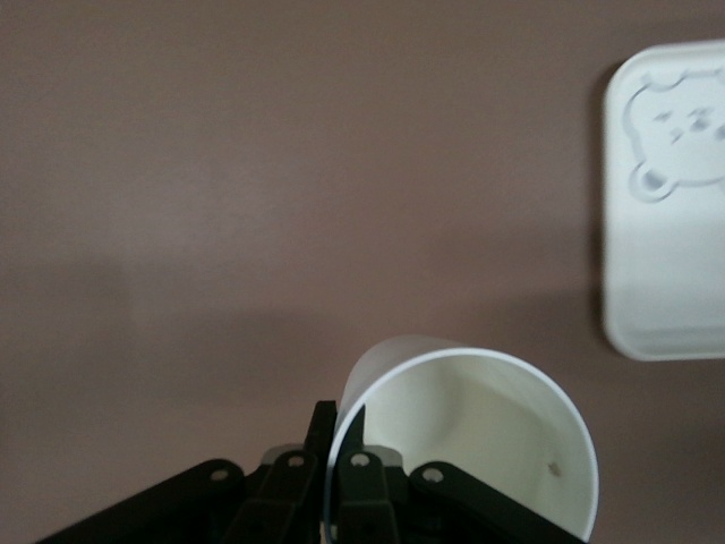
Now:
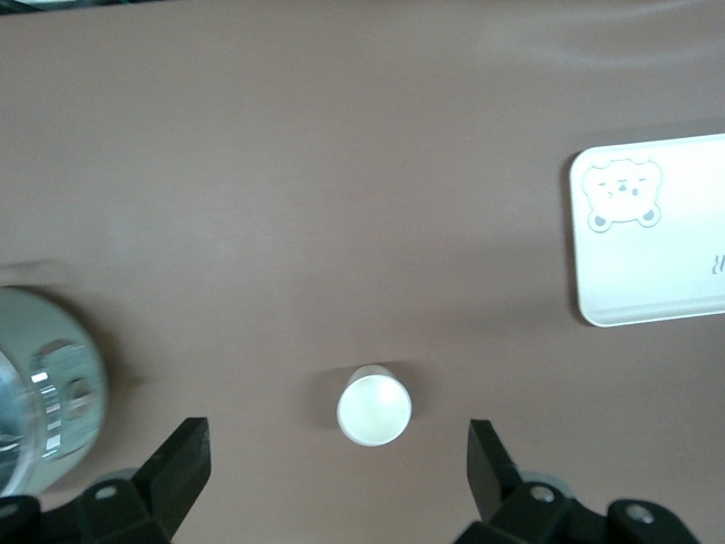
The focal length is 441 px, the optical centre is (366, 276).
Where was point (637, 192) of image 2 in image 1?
[722, 133]
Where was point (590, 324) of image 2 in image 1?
[623, 353]
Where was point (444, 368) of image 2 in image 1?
hidden
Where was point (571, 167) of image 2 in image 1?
[609, 83]
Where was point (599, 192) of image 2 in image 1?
[657, 131]
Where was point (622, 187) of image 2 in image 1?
[698, 124]
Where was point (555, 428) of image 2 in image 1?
hidden
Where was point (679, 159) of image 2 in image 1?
out of view
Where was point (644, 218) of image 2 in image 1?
out of view
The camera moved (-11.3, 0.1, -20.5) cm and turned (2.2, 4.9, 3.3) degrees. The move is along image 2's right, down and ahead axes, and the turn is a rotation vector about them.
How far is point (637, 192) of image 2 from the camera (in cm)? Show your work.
In image 1: (722, 133)
Lens distortion: small
Corrected for the turn = (722, 133) rotated by (-2.2, -4.9, -3.3) degrees = (652, 142)
Parallax in y = 142 - 192 = -50 px
Pixels from centre = 142 - 276 = -134 px
Depth = (focal length · move down - pixels from centre · move ahead) / parallax = (441 · 0.1 - (-134) · (-20.5)) / (-50) = (44.1 - 2747) / (-50) = -2702.9 / (-50) = 54.1 cm
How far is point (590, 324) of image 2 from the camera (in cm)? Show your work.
In image 1: (623, 353)
Lens distortion: small
Corrected for the turn = (623, 353) rotated by (-2.2, -4.9, -3.3) degrees = (581, 353)
Parallax in y = 353 - 324 = 29 px
Pixels from centre = 353 - 276 = 77 px
Depth = (focal length · move down - pixels from centre · move ahead) / parallax = (441 · 0.1 - 77 · (-20.5)) / 29 = (44.1 - (-1578.5)) / 29 = 1622.6 / 29 = 56.0 cm
